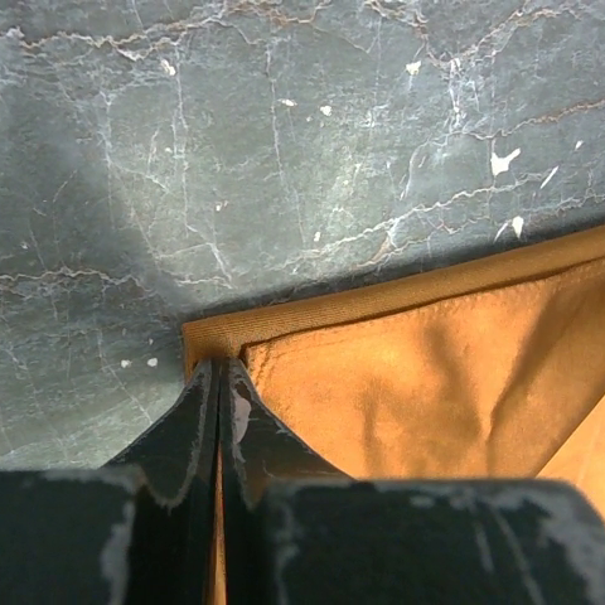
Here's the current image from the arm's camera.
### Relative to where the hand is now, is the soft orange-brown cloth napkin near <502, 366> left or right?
Right.

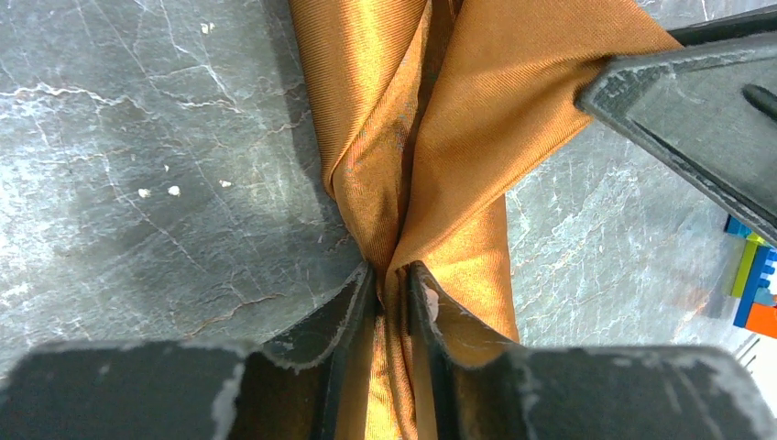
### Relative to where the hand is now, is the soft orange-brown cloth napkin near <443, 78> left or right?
Right.

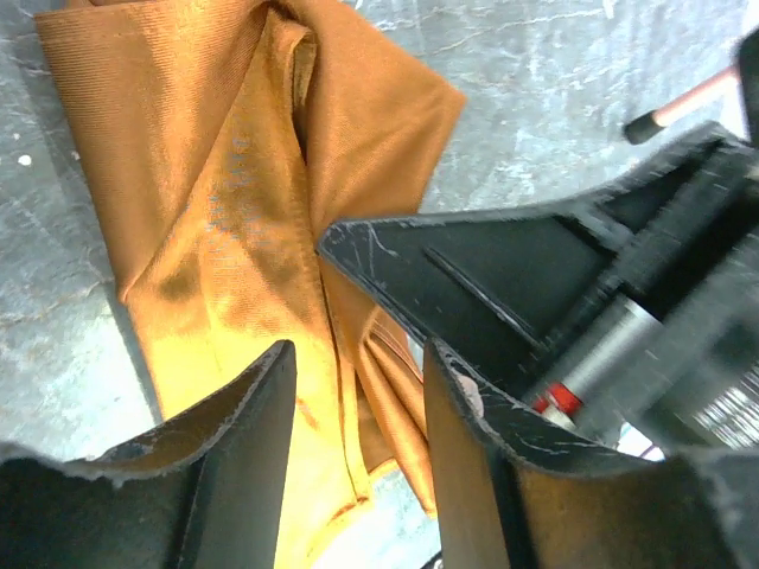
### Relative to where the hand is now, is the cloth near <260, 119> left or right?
Left.

